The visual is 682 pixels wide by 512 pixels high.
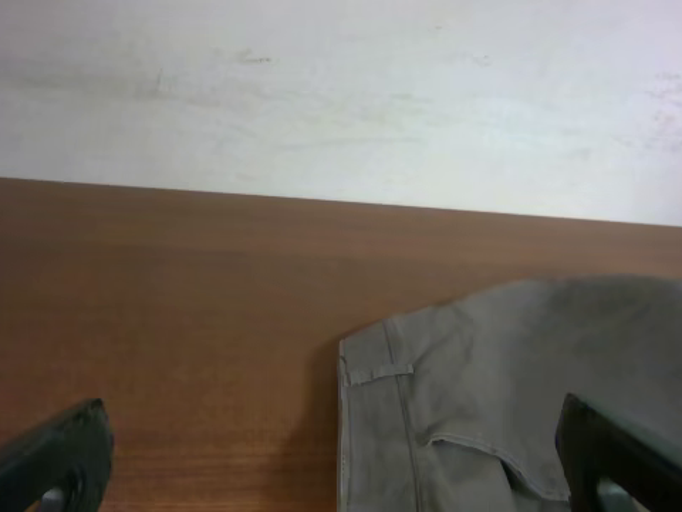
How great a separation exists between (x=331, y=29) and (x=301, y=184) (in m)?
0.191

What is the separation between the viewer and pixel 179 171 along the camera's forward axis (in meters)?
0.592

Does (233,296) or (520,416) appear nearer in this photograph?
(520,416)

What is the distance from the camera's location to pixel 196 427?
296 mm

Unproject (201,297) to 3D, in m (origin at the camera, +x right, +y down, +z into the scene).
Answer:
(-0.125, 0.037, 0.411)

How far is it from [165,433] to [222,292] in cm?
15.6

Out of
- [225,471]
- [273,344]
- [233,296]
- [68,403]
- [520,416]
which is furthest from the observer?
[233,296]

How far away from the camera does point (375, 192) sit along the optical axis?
0.631 m

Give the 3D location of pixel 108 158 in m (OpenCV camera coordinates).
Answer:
(-0.292, -0.122, 0.576)

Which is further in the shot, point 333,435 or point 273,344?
point 273,344

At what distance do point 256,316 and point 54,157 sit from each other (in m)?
0.375

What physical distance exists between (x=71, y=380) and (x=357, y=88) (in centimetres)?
43.2

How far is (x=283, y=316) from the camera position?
0.403 metres

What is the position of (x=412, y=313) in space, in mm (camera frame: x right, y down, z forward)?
(66, 53, 423)

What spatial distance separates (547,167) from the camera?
2.085ft

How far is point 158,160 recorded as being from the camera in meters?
0.582

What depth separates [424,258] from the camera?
0.525 m

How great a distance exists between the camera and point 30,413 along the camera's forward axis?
0.948 feet

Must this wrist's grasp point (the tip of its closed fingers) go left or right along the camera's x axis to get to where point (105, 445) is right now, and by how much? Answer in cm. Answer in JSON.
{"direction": "left", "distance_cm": 4.7}

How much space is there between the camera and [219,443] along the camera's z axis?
11.32 inches

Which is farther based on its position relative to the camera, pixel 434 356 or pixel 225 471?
pixel 434 356

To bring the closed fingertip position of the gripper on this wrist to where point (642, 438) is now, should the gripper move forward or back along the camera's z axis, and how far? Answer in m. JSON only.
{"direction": "back", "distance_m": 0.023}

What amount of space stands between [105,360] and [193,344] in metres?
0.063

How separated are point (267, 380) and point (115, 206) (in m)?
0.331

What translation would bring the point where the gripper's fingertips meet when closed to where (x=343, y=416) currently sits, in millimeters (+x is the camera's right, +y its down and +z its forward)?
(3, 73, 213)

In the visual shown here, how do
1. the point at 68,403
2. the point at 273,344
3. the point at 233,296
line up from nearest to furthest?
the point at 68,403
the point at 273,344
the point at 233,296

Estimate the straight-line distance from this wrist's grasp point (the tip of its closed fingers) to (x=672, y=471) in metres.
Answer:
0.057
